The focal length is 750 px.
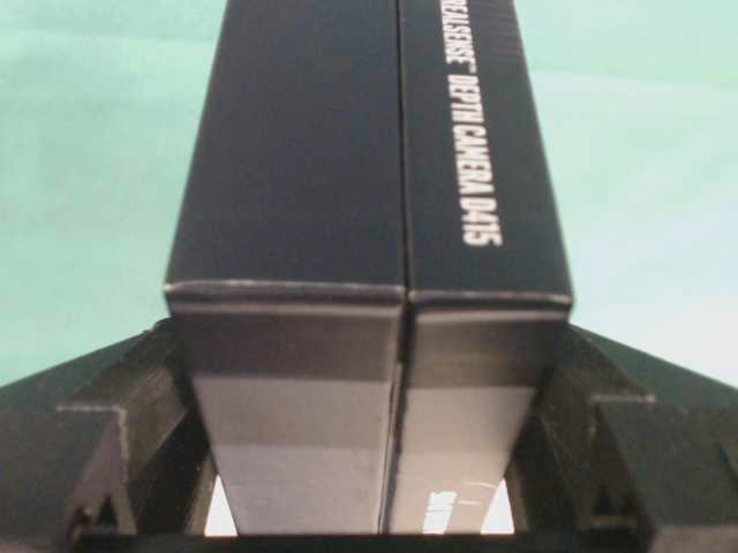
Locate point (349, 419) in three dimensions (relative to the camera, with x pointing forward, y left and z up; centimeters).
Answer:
(11.8, 0.2, -2.1)

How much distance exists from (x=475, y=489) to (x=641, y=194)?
26.7 centimetres

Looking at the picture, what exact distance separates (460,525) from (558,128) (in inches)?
9.67

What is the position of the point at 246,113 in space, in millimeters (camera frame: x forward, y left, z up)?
(115, 18, 27)

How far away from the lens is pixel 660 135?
34.9 centimetres

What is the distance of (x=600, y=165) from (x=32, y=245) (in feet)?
0.918

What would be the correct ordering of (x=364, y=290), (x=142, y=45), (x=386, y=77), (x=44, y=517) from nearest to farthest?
(x=44, y=517)
(x=364, y=290)
(x=386, y=77)
(x=142, y=45)

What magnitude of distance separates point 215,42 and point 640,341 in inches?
10.36

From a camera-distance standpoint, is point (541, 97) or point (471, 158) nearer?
point (471, 158)

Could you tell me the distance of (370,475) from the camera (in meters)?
0.131

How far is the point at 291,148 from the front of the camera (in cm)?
11.1

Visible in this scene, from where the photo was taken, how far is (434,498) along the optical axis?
137 millimetres

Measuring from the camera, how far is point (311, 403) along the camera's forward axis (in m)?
0.115

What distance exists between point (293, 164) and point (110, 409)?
0.043 meters

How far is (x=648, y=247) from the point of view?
1.230ft

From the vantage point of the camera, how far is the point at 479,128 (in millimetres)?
116

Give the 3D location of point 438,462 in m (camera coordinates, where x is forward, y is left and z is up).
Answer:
(0.128, -0.013, -0.030)

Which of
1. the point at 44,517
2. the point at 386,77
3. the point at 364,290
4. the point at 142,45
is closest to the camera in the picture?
the point at 44,517

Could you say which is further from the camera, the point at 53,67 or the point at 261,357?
the point at 53,67

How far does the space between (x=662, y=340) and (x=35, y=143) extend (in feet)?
1.086

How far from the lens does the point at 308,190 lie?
0.350 ft

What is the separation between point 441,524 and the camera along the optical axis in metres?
0.144

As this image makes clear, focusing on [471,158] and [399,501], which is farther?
[399,501]
